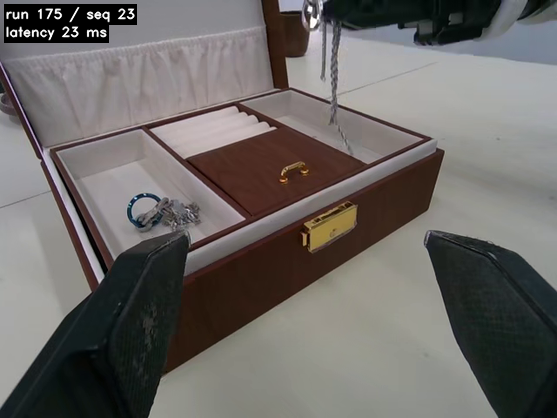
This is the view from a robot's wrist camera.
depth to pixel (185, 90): 30.0 cm
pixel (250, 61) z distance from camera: 32.8 cm
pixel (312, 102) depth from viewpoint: 31.8 cm
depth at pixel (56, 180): 20.3 cm
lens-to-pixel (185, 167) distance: 21.0 cm
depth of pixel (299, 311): 19.0 cm
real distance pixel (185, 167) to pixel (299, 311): 10.8 cm
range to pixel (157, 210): 19.6 cm
